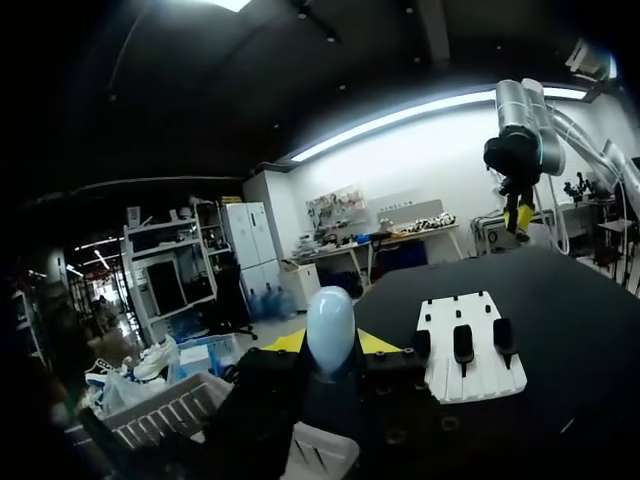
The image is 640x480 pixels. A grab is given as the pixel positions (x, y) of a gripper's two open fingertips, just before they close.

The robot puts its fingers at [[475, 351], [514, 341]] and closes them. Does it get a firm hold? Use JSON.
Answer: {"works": false, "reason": "finger_hits_object"}

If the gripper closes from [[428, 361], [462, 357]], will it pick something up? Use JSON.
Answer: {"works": false, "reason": "finger_hits_object"}

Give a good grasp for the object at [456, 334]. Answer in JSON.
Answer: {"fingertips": [[445, 357], [480, 352]]}

